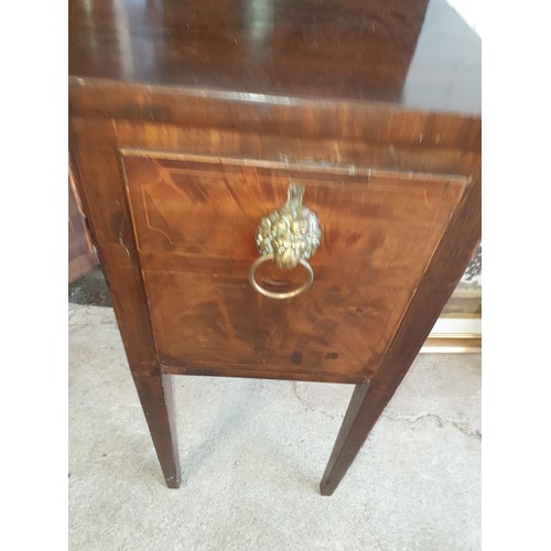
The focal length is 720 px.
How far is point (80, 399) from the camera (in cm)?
172.3
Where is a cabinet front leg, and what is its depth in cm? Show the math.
Position in the image: (161, 421)
Opposite edges: (150, 374), (175, 487)
Apparent size = √((175 − 150)² + (487 − 374)²) = 116 px
Real size ≈ 20.7 cm
Depth = focal length × real size / apparent size = 720 × 20.7 / 116 = 128.5 cm
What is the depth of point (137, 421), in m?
1.686
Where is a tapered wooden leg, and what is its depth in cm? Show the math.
Position in the image: (357, 427)
Opposite edges: (322, 494), (404, 369)
Apparent size = √((404 − 322)² + (494 − 369)²) = 149 px
Real size ≈ 26.4 cm
Depth = focal length × real size / apparent size = 720 × 26.4 / 149 = 127.6 cm
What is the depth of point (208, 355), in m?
1.126
